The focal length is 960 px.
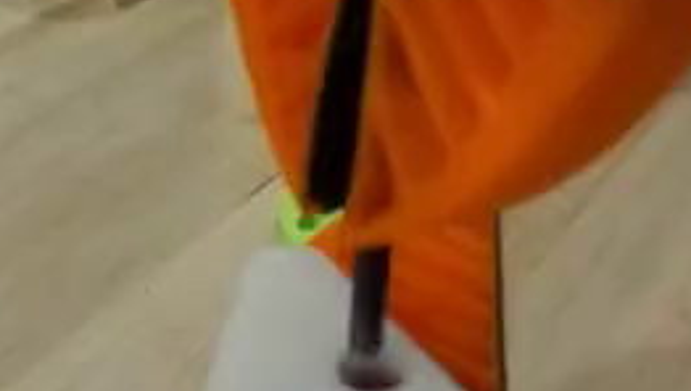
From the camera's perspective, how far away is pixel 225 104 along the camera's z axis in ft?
1.70

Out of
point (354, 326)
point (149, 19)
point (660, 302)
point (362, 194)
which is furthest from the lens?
point (149, 19)

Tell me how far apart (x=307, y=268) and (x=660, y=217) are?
0.32 m

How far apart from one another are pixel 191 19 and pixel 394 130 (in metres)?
0.48

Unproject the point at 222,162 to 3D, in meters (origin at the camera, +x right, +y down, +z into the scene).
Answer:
(-0.058, -0.017, 0.481)

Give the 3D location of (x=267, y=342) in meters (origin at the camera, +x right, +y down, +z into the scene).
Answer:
(-0.008, 0.017, 0.115)

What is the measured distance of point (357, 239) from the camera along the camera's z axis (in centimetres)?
14.0

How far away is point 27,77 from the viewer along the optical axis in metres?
0.56

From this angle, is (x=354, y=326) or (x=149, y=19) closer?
(x=354, y=326)

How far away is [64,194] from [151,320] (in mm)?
101

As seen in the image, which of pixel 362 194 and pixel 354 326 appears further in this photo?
pixel 362 194

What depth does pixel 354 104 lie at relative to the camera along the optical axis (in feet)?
0.48

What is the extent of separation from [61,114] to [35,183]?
0.187 feet

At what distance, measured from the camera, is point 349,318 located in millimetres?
117

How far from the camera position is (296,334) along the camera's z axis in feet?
0.39

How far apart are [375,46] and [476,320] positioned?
0.04 m

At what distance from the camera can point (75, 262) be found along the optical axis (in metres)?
0.44

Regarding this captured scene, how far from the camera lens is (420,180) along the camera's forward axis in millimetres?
133

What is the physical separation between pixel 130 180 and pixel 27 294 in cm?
7.6

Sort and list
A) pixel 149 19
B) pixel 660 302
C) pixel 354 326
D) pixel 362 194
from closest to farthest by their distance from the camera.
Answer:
pixel 354 326
pixel 362 194
pixel 660 302
pixel 149 19

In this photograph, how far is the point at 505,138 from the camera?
0.380 ft

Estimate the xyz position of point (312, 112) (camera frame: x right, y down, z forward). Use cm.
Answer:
(-0.5, -1.3, 14.7)

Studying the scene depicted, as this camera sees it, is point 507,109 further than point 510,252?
No
